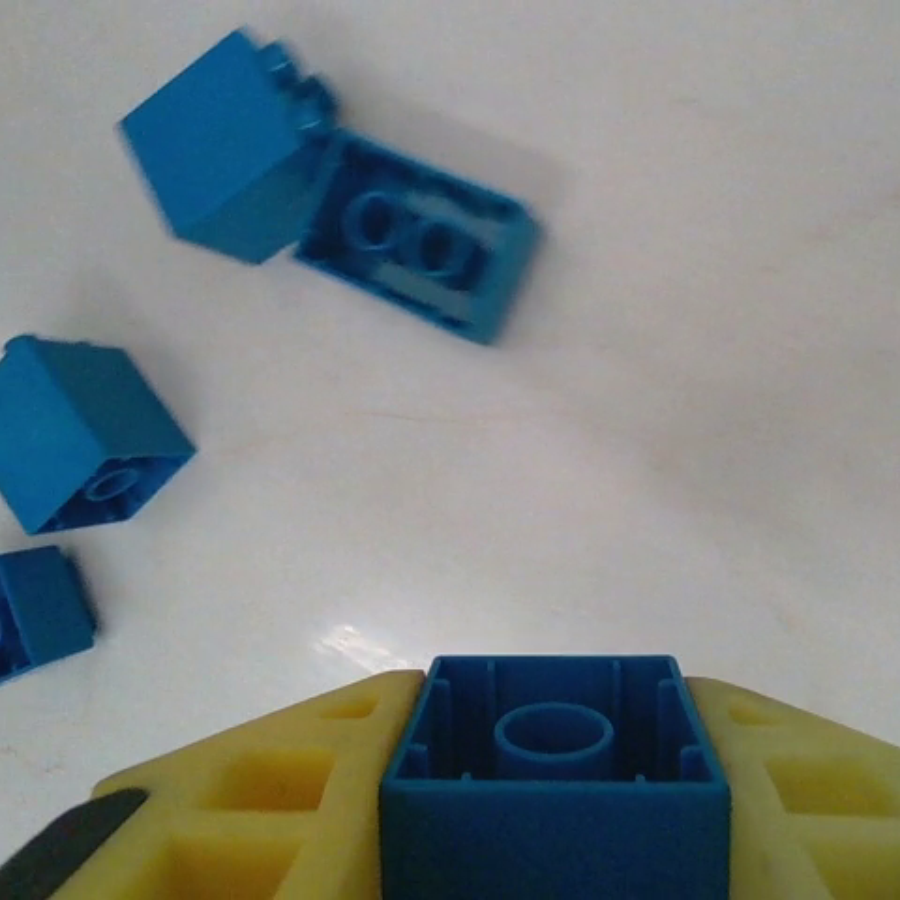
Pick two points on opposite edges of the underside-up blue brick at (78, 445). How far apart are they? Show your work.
Real span ≈ 5.4 cm
Endpoints: (6, 346), (130, 516)
Apparent span = √((130 - 6)² + (516 - 346)²) = 210 px
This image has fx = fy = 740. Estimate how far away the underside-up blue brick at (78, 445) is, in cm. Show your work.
Distance = focal length × real span / apparent span = 740 × 5.4 / 210 = 19.0 cm
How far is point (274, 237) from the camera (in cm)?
18.6
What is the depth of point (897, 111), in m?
0.159
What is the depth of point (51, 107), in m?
0.211
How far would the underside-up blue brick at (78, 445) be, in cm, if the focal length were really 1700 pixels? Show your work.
Distance = focal length × real span / apparent span = 1700 × 5.4 / 210 = 43.7 cm
